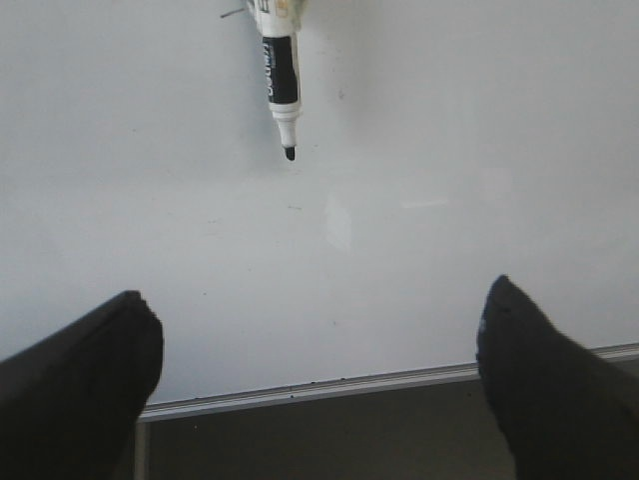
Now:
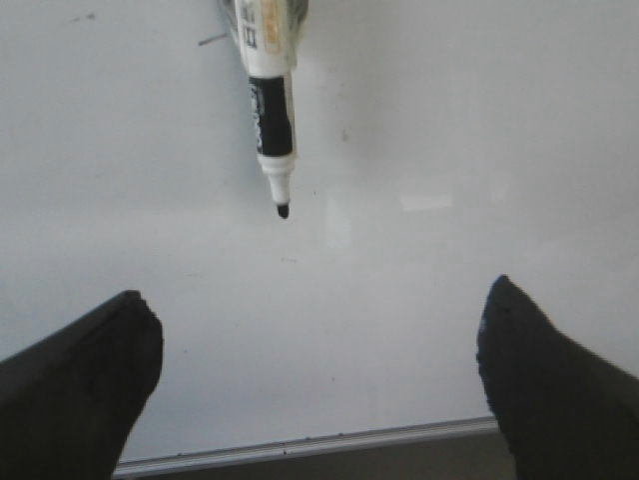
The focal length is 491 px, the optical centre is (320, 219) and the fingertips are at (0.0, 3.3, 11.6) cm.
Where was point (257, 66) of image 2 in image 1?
[269, 27]
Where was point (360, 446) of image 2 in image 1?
[360, 391]
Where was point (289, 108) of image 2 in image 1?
[294, 62]
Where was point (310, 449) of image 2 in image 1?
[314, 393]
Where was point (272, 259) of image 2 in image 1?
[279, 208]
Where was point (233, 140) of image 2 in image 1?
[246, 98]
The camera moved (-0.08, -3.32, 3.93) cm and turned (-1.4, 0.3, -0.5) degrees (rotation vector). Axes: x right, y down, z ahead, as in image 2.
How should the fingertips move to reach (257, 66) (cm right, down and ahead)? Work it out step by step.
Same point in image 1: (269, 27)
Lens distortion: small
Without the rotation = (269, 27) rotated by (1.4, -0.3, 0.5) degrees = (268, 12)
Disparity in y = 12 − 66 = -54 px
Pixels from centre = 12 − 219 = -207 px
Depth = (focal length × move down − pixels from centre × move ahead) / disparity = (491 × (-3.32) − (-207) × 3.93) / (-54) = (-1630.12 − (-813.51)) / (-54) = -816.61 / (-54) = 15.1 cm
Right of the camera = (x − centre x) × depth / focal length = (257 − 320) × 15.1 / 491 = -1.9 cm
Down from the camera = (y − centre y) × depth / focal length = (66 − 219) × 15.1 / 491 = -4.7 cm
Offset = (right, down, depth) − fingertips = (-1.9, -4.7, 15.1) − (0.0, 3.3, 11.6) = (-1.9, -8.0, 3.5) cm
Between the fingers? no
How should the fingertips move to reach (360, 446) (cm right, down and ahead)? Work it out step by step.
Same point in image 1: (360, 391)
Lens distortion: small
Without the rotation = (360, 391) rotated by (1.4, -0.3, 0.5) degrees = (356, 378)
Disparity in y = 378 − 446 = -68 px
Pixels from centre = 378 − 219 = 159 px
Depth = (focal length × move down − pixels from centre × move ahead) / disparity = (491 × (-3.32) − 159 × 3.93) / (-68) = (-1630.12 − 624.87) / (-68) = -2254.99 / (-68) = 33.2 cm
Right of the camera = (x − centre x) × depth / focal length = (360 − 320) × 33.2 / 491 = 2.7 cm
Down from the camera = (y − centre y) × depth / focal length = (446 − 219) × 33.2 / 491 = 15.3 cm
Offset = (right, down, depth) − fingertips = (2.7, 15.3, 33.2) − (0.0, 3.3, 11.6) = (2.7, 12.0, 21.6) cm
Between the fingers? no
